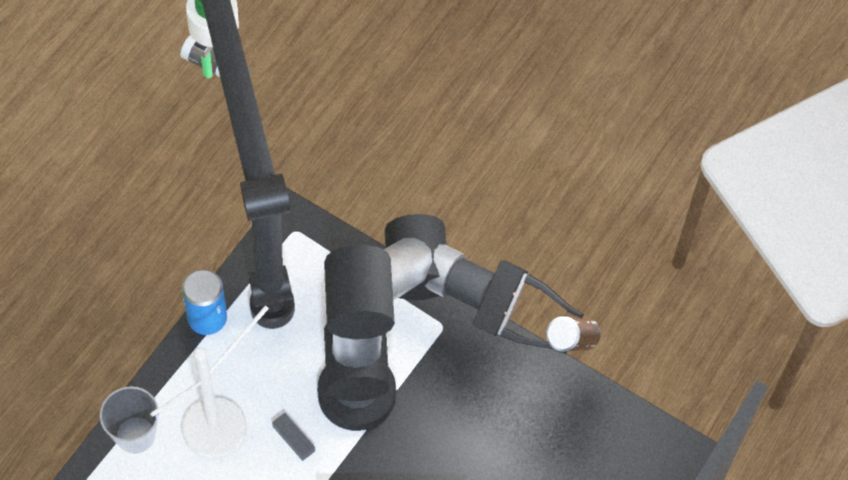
How far off is the block at pixel (293, 436) from whoever took this picture?
(A) 1.58 m
(B) 3.13 m

(B)

Say how much deeper point (651, 200) sits than the can at pixel (204, 302).
(A) 0.27 m
(B) 1.22 m
(C) 0.58 m
(D) 0.13 m

(B)

Is point (285, 421) out past 1.8 m from the camera?
(A) Yes
(B) No

(A)

Between point (486, 53) and point (630, 436), which is further from where the shot was taken?
(A) point (630, 436)
(B) point (486, 53)

(B)

How far away from the viewer does point (214, 290) sit?
(A) 0.82 m
(B) 3.13 m
(C) 1.60 m

(B)

How much distance separates the camera from the cup at pixel (130, 419)?
(A) 3.01 m
(B) 4.29 m

(A)

What distance is point (304, 451) from the camera at?
(A) 3.12 m
(B) 0.77 m
(C) 0.39 m
(D) 1.55 m

(A)

